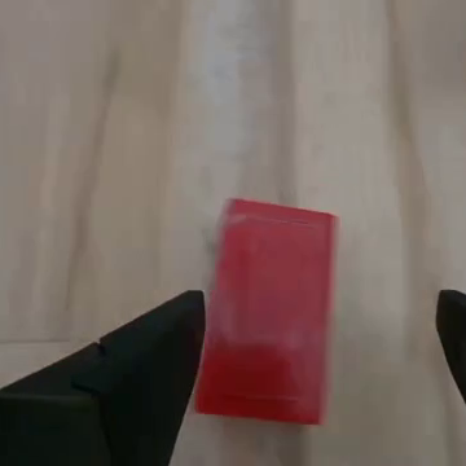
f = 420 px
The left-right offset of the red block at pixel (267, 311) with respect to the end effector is 1.4 cm left.
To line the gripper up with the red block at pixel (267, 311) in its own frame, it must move 0.3 cm down.
